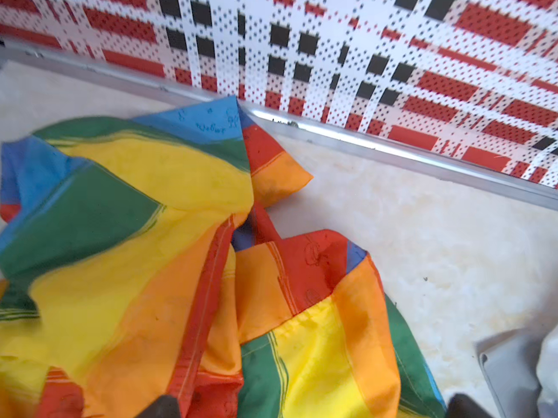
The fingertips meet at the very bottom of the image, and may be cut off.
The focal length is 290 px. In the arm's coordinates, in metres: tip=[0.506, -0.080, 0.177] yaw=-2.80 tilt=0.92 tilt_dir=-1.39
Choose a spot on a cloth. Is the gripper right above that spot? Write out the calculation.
Cloth: pixel (156, 294)
Spot straight below the gripper: (278, 403)
Error right in the picture: about -0.071 m
Error up in the picture: about 0.052 m
Picture right, in the arm's axes = (cos(yaw), sin(yaw)) = (cos(-2.80), sin(-2.80)) = (-0.942, -0.335)
Picture up, in the arm's axes = (-sin(yaw), cos(yaw)) = (0.335, -0.942)
Move = error right * picture right + error up * picture up = -0.071 * (-0.942, -0.335) + 0.052 * (0.335, -0.942) = (0.084, -0.025) m
New position = tip + move = (0.506, -0.080) + (0.084, -0.025) = (0.590, -0.105) m
Length of the move = sqrt(0.084^2 + (-0.025)^2) = 0.088 m
Lined up (within 0.02 m)? 0.088 >= 0.02, so no
